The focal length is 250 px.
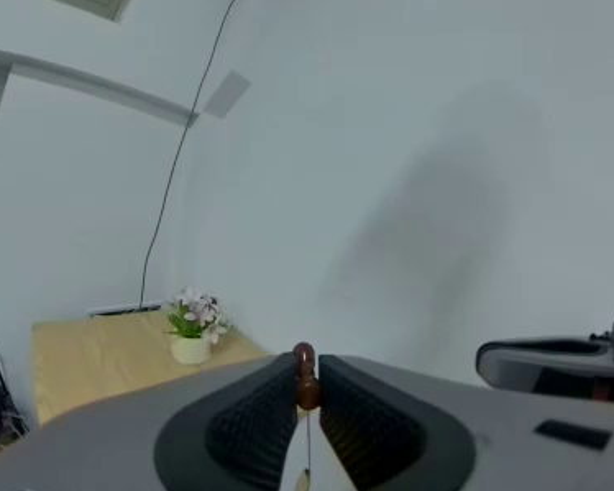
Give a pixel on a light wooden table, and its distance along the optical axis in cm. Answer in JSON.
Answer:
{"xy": [94, 363], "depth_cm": 44.2}

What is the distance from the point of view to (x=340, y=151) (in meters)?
0.623

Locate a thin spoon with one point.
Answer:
(306, 383)

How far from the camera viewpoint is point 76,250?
61.8 centimetres

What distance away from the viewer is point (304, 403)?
102 mm

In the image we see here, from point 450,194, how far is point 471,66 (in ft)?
1.027

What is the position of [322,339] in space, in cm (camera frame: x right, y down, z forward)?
(4.3, 26.1, 66.7)

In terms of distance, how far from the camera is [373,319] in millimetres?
587

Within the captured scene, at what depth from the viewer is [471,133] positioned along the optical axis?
0.448 metres

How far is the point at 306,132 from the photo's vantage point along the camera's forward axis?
26.68 inches

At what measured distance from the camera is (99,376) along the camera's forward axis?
0.414 m

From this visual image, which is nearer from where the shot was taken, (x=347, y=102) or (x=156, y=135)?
(x=347, y=102)

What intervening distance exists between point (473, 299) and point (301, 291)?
0.438 metres

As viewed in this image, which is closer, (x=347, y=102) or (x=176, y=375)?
(x=176, y=375)

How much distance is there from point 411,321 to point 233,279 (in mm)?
595

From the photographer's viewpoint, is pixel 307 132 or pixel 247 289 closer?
pixel 307 132

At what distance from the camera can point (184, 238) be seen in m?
0.901

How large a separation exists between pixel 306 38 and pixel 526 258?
0.879 meters

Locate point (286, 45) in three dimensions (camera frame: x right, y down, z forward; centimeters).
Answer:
(-7.1, -69.7, 71.2)
